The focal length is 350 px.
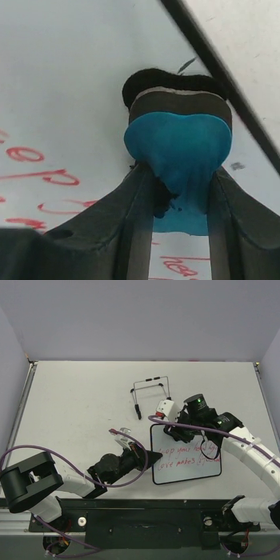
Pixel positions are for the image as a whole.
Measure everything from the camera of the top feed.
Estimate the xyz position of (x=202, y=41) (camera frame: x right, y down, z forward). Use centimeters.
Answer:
(2.1, -3.3, 11.3)

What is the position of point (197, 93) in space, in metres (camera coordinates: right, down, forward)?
(0.020, -0.016, 0.119)

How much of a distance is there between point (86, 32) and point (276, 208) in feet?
0.429

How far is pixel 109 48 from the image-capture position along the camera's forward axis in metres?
0.119

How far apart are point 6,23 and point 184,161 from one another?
73mm

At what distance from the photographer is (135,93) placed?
0.425ft

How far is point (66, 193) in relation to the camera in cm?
18.6

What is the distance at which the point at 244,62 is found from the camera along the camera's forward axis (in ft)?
0.980

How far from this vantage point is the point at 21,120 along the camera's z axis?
149 mm

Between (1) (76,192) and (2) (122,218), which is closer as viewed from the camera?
(2) (122,218)

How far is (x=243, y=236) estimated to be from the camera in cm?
7.1

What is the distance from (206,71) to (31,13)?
6.0 cm

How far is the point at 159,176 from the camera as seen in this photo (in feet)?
0.411

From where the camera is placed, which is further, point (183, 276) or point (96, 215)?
point (183, 276)

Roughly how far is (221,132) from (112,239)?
0.178ft

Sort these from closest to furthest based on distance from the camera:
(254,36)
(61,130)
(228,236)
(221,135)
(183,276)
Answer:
1. (228,236)
2. (221,135)
3. (61,130)
4. (183,276)
5. (254,36)

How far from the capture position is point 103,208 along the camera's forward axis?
95 mm
